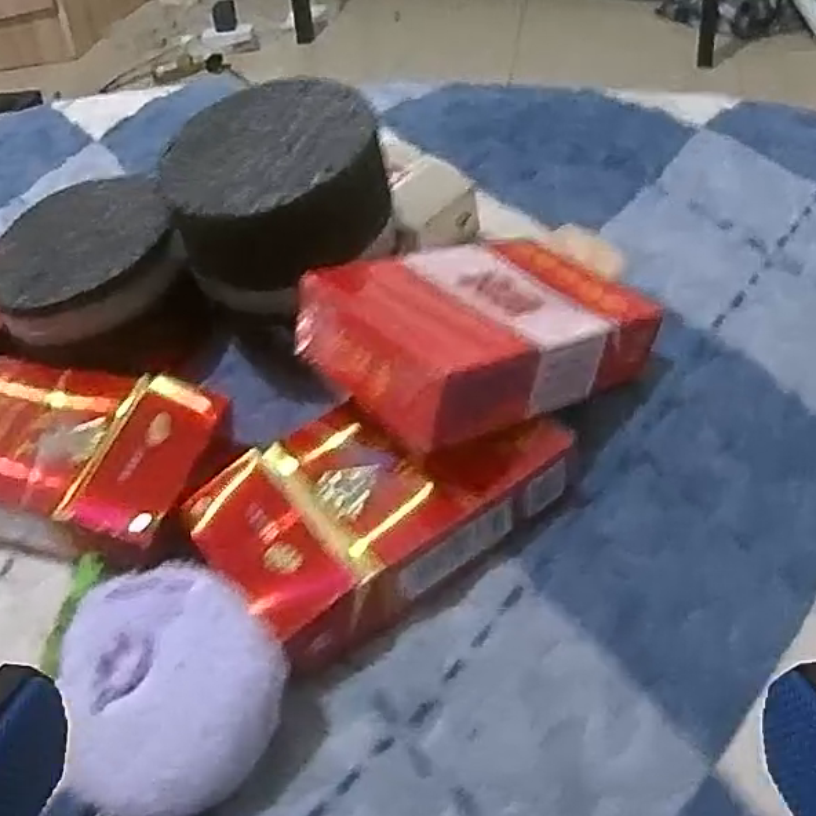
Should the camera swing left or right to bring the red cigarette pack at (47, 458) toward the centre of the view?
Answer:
left
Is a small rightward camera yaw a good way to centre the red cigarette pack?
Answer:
no
